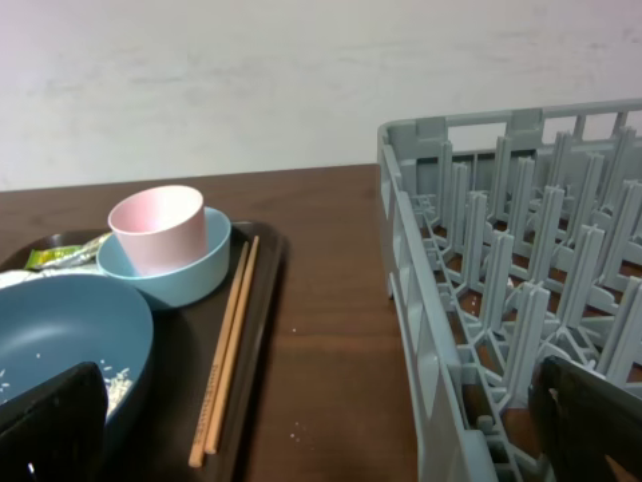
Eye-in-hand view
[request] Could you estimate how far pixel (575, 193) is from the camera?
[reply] The depth is 45.2 cm.
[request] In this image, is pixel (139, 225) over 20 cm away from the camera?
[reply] yes
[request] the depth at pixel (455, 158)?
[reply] Pixel (455, 158) sits about 46.7 cm away.
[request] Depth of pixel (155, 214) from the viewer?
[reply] 37.7 cm or so.
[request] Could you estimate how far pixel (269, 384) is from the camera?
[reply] 30.5 cm from the camera.
